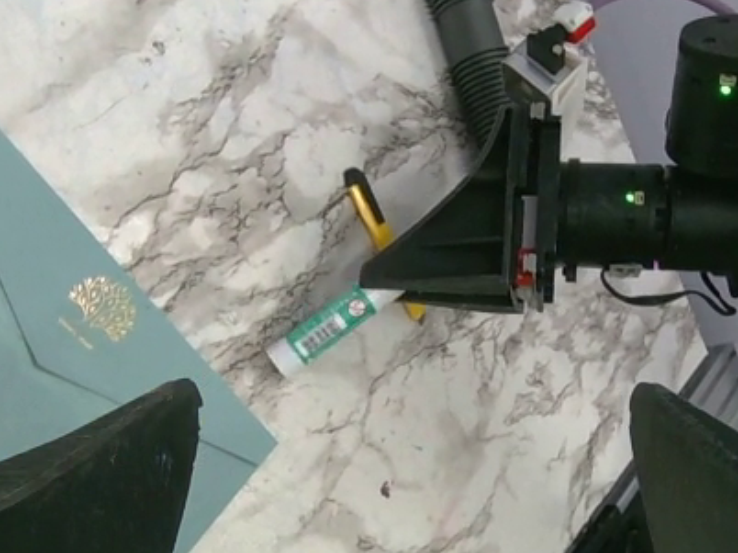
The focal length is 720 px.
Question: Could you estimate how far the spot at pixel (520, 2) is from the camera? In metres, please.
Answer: 0.634

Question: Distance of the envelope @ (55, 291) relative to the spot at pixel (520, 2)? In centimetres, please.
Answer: 47.4

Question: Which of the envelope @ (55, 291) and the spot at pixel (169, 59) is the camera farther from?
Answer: spot at pixel (169, 59)

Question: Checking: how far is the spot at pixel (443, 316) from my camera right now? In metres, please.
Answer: 0.492

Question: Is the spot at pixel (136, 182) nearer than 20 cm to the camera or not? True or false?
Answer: false

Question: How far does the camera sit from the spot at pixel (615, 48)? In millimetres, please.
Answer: 712

